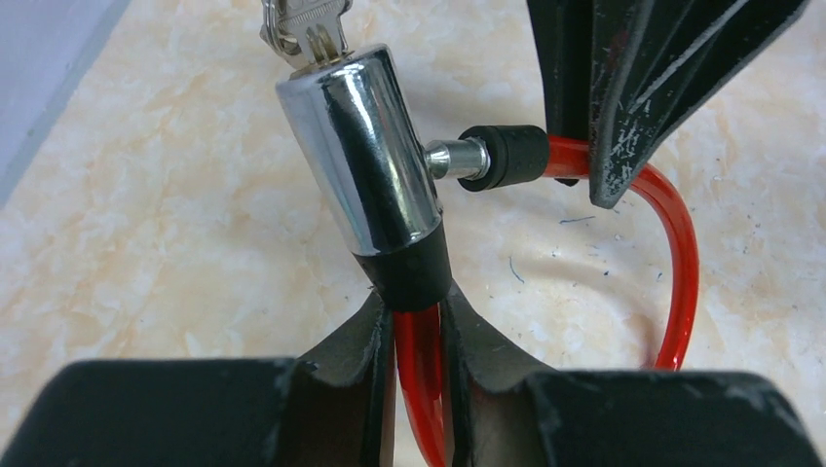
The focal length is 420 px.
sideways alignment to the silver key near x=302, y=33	Left by 2.4 cm
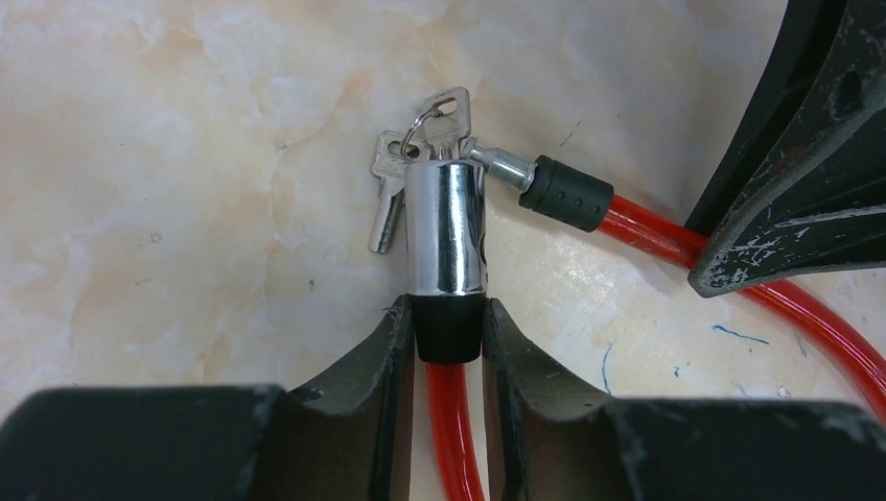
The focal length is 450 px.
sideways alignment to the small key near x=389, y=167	Left by 2.1 cm
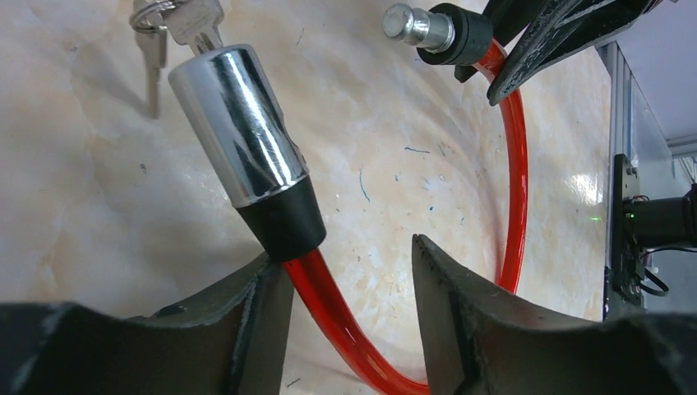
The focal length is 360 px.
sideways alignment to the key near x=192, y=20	Left by 4.0 cm
